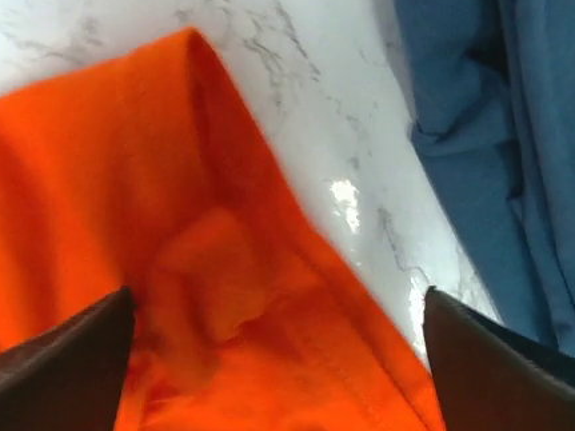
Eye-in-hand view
(1) Distance from camera: which is greater, the surface at [35, 408] or the surface at [219, 126]? Reply in plain English.
Solution: It's the surface at [219, 126].
(2) What's the straight distance from the surface at [324, 180] over to the surface at [54, 283]? Reply in plain English.
Solution: About 0.087 metres, straight-line.
(3) What's the distance to the surface at [324, 180] from the camera position? Reply in plain English.
Solution: 0.158 metres or so.
(4) does the surface at [136, 334] exceed 0.094 metres in distance from the camera
True or false?
Solution: True.
(5) Find the distance between the surface at [227, 311] and the camera. Reply in plain English.
Solution: 0.158 metres, roughly.
